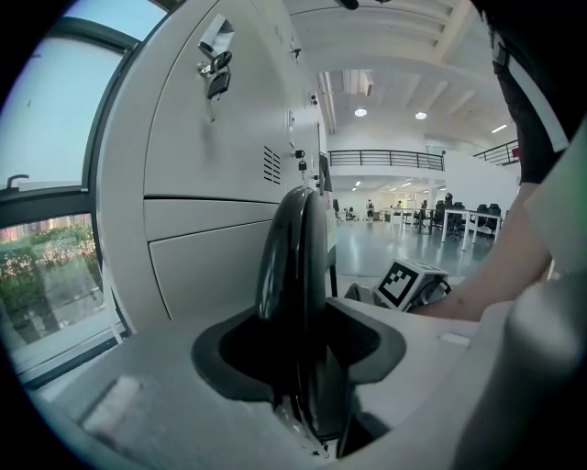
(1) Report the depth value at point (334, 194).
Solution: 6.89 metres
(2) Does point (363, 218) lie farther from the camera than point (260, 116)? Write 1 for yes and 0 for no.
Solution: 1
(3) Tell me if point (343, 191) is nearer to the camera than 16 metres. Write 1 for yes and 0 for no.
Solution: 1
